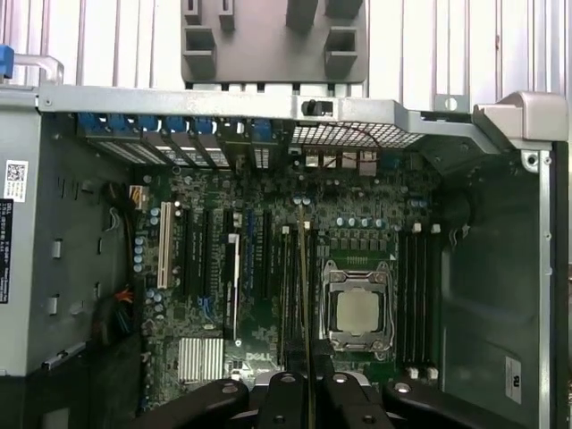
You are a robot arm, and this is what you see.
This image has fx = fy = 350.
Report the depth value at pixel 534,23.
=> 41.6 centimetres
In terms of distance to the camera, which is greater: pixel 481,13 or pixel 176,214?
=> pixel 481,13
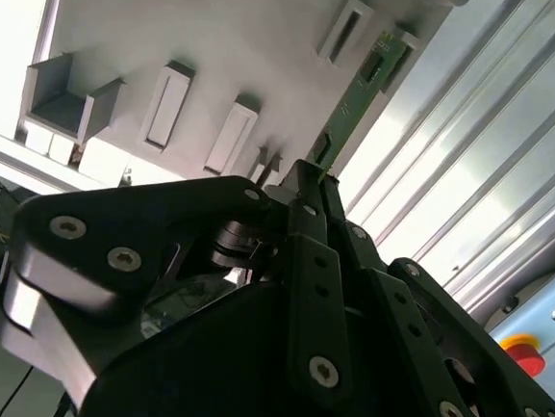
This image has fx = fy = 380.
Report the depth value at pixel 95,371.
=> 6.1 centimetres
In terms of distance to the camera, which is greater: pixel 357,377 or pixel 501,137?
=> pixel 501,137
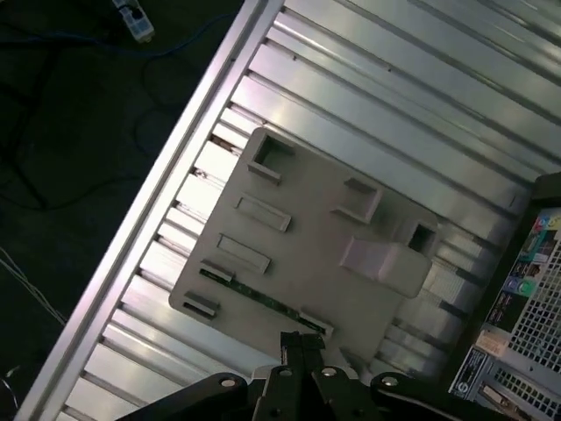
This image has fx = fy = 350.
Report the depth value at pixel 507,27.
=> 37.7 centimetres
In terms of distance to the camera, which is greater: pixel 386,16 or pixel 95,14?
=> pixel 95,14
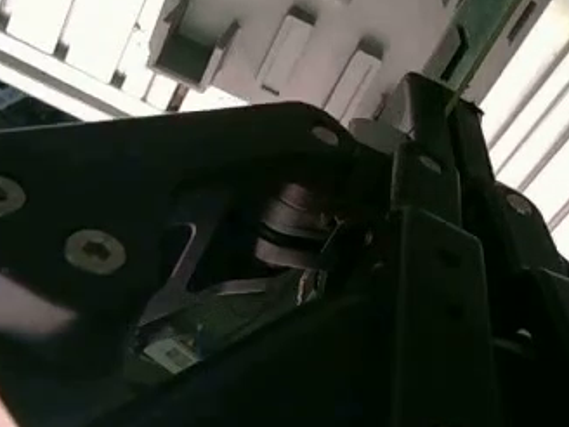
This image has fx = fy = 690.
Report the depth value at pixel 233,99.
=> 46.9 centimetres
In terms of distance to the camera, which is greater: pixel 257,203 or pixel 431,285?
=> pixel 257,203
